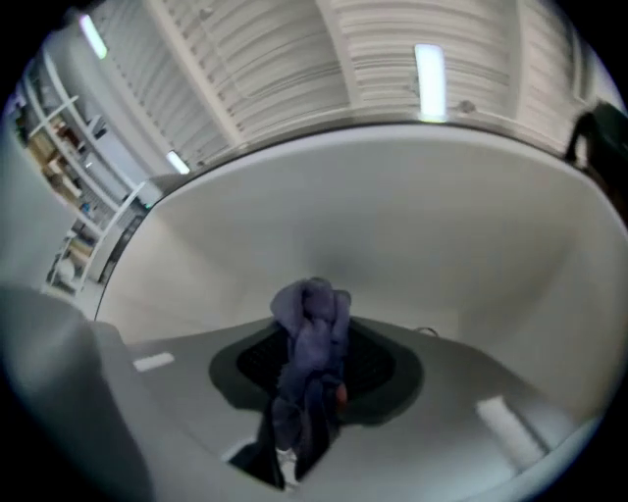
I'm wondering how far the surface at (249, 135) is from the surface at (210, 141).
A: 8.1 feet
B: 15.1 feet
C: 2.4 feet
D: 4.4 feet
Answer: C: 2.4 feet
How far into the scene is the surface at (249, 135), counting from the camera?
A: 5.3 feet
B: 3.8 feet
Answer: A: 5.3 feet
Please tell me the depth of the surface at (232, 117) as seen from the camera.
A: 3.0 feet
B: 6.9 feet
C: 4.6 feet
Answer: C: 4.6 feet
